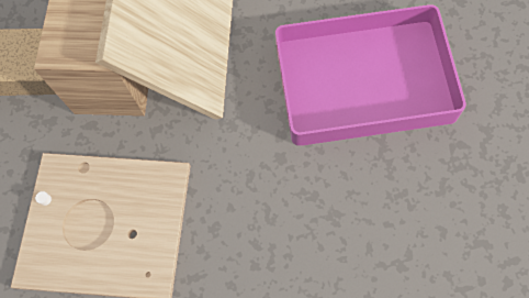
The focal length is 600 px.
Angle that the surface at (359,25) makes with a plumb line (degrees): 2
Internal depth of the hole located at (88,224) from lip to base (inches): 0.2
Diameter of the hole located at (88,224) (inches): 1.6
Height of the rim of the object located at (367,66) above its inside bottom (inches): 1.0
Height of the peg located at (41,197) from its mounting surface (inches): 0.3
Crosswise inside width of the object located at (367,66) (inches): 3.9
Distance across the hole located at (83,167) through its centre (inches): 0.4
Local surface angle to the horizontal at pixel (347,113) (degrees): 0
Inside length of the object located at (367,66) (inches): 5.6
